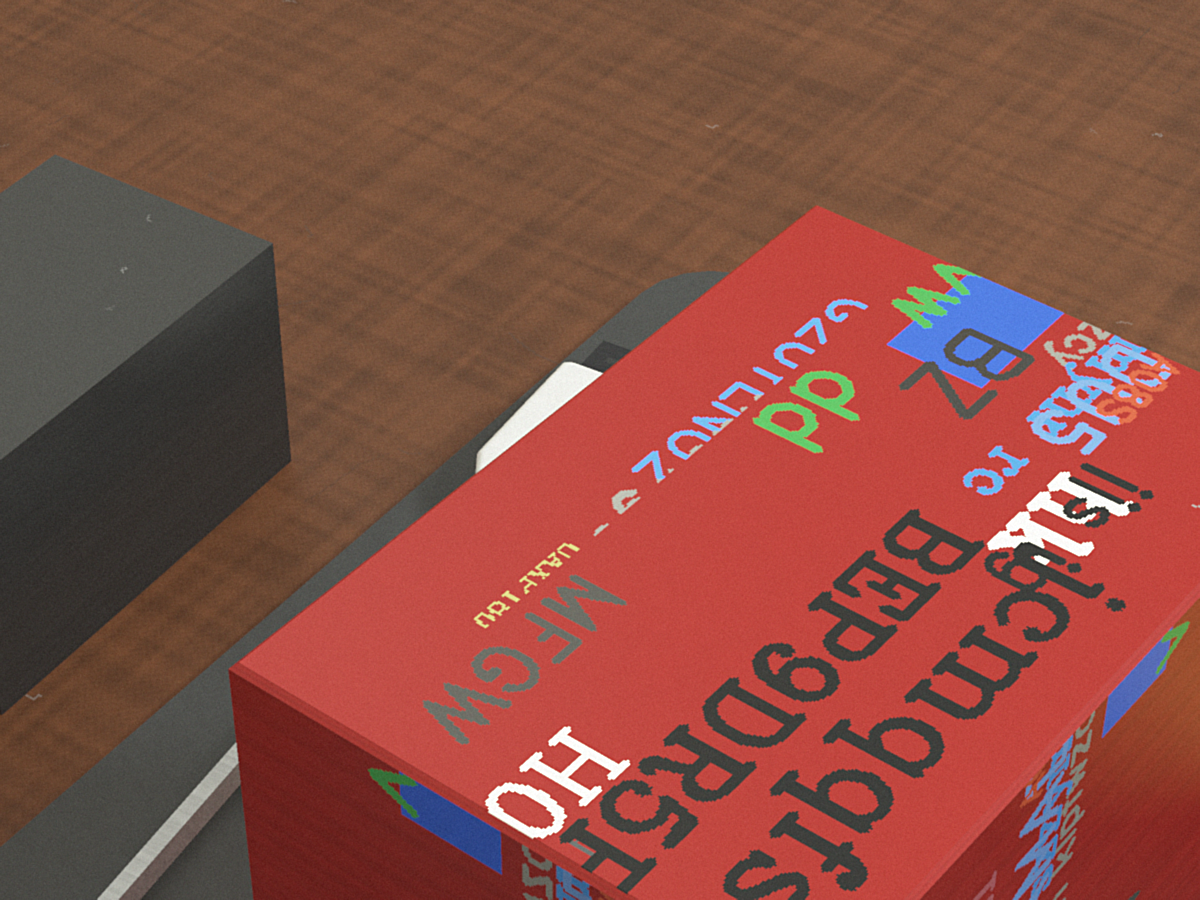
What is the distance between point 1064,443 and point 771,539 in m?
0.036

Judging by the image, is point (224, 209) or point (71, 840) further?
point (224, 209)

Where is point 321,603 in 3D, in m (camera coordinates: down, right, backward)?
(0.016, -0.028, -0.298)

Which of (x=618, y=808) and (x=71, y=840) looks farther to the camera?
(x=71, y=840)

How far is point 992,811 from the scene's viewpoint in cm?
27.7

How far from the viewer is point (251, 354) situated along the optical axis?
0.433 meters

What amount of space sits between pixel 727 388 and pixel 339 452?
0.141 metres

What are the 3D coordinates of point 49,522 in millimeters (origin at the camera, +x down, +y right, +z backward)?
(10, -76, -404)

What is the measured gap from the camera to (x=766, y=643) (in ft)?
0.964

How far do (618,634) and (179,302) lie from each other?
0.465ft

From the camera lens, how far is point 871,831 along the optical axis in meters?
0.274

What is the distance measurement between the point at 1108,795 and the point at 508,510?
69 mm

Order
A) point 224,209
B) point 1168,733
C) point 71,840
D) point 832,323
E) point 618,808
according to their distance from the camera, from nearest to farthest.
point 618,808 → point 1168,733 → point 832,323 → point 71,840 → point 224,209

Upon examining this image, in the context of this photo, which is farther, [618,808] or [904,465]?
[904,465]

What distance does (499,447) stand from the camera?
44.1 centimetres

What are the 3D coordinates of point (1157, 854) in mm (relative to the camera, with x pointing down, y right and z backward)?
(45, 62, -327)

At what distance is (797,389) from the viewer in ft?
1.066

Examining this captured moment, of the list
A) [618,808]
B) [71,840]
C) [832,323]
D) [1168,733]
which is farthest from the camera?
[71,840]

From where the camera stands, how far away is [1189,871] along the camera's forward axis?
13.40 inches

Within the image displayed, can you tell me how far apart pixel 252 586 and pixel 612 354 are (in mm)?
70

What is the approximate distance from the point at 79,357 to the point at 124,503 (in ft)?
0.079

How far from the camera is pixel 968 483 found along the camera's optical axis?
0.313 m

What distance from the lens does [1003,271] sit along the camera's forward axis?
492 millimetres
